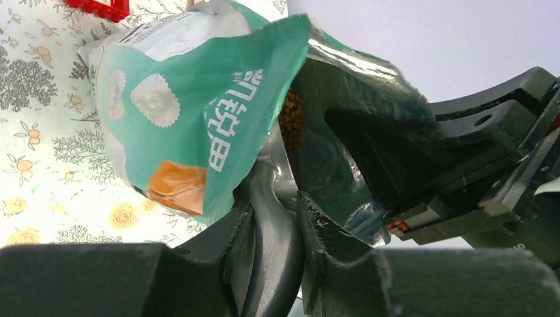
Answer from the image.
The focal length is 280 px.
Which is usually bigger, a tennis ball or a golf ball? A tennis ball is usually bigger than a golf ball.
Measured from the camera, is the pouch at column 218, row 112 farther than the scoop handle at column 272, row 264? yes
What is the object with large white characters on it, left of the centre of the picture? A green bag
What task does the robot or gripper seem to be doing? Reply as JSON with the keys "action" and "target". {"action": "reaching into with a held tool", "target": "open bag"}
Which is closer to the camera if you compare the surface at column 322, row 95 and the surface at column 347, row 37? surface at column 322, row 95
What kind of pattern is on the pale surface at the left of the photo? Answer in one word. Floral
